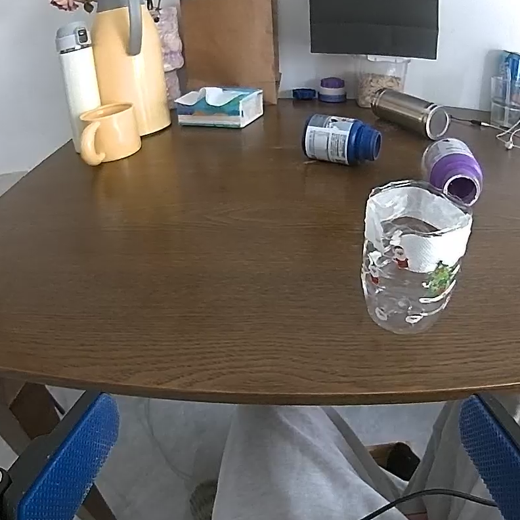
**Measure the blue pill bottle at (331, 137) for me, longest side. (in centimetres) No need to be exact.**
10 cm

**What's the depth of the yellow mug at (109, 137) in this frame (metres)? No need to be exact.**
0.56 m

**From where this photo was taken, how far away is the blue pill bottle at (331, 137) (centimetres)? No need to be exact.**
49 cm

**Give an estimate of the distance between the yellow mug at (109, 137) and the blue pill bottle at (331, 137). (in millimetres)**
335 mm

